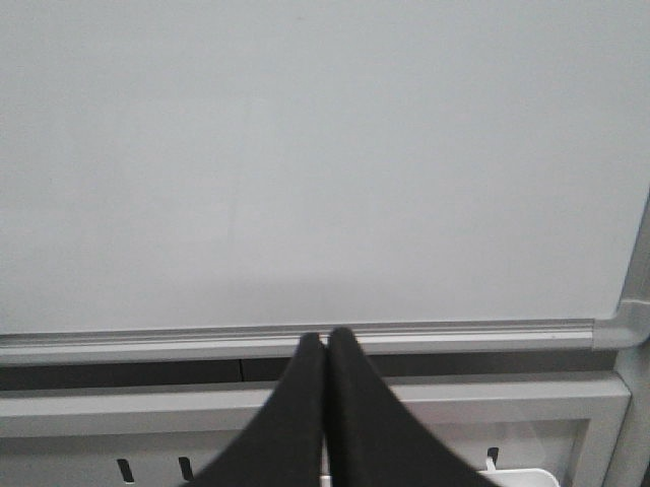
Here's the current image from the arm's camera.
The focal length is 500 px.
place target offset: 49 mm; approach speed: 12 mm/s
For this image, determine the depth of the rail at <152, 342>. Answer in cm. Just the number.
27.0
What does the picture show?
A close view of a plain light grey panel with horizontal metal-looking bars below it and a dark, blurry pointed shape in front.
So how far is the surface at <152, 431> from the rail at <152, 342>? Answer in cm. Just the number.
6.6
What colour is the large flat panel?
Light grey
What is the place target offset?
49 mm
From this vantage point, how far off is the surface at <272, 321>? Answer in cm. Just the number.
26.7
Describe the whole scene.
A smooth, empty light grey surface fills most of the view. Below it run horizontal grey bars with a dark gap between them, and a few small dark slots or marks appear near the bottom. A blurry dark pointed shape, probably part of the gripper, rises from the bottom centre.
From where the camera is, is the surface at <152, 431> the more distant one compared to the surface at <405, 169>?
Yes
